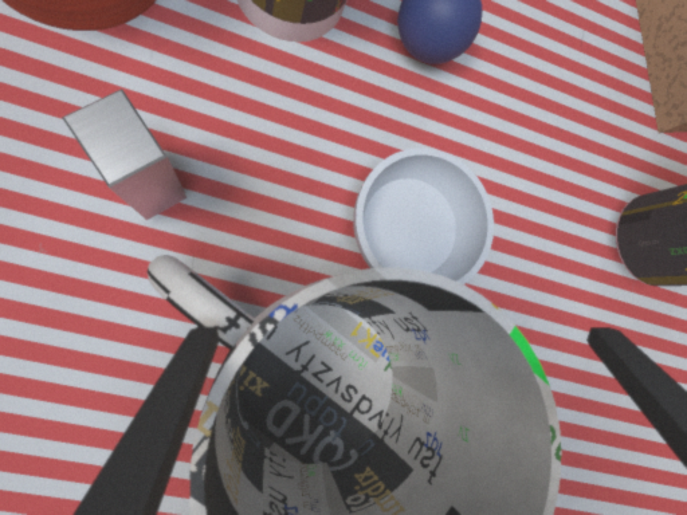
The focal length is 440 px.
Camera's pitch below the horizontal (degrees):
75
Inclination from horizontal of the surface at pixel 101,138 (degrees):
0
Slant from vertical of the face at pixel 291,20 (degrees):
1
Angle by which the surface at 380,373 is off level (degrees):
0
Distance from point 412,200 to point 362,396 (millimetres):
96
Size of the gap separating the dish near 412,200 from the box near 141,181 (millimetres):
71
